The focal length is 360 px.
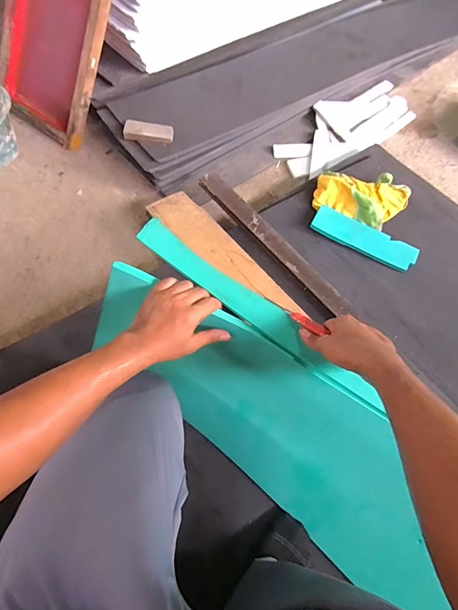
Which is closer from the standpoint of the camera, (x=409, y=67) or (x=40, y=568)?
(x=40, y=568)

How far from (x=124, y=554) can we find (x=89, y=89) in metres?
1.117

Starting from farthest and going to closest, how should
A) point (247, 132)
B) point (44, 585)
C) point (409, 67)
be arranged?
point (409, 67), point (247, 132), point (44, 585)

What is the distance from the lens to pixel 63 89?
3.819ft

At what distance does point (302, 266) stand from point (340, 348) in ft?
1.475

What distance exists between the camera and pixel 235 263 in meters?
0.883

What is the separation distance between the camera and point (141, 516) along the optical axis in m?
0.448

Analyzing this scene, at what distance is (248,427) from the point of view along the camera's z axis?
2.135 feet

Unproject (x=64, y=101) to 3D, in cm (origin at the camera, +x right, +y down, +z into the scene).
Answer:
(-53.9, -66.7, 118.6)

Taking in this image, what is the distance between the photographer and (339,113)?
3.942ft

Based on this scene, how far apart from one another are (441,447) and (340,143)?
3.663ft

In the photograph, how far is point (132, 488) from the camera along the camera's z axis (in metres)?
0.474

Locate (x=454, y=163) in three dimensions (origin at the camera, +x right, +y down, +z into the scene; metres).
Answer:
(0.735, -0.462, 1.176)

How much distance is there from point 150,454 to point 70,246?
0.670 m

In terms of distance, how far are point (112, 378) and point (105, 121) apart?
93.4cm

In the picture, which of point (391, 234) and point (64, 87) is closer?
point (391, 234)

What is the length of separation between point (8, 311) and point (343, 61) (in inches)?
48.83

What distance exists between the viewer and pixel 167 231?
0.540 metres

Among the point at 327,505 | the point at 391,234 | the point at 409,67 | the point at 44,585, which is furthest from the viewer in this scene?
the point at 409,67

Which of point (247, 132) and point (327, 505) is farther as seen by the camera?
point (247, 132)

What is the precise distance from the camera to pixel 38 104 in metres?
1.174

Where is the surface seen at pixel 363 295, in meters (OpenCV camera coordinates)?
(0.339, -0.025, 0.908)

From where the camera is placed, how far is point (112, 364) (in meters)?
0.454
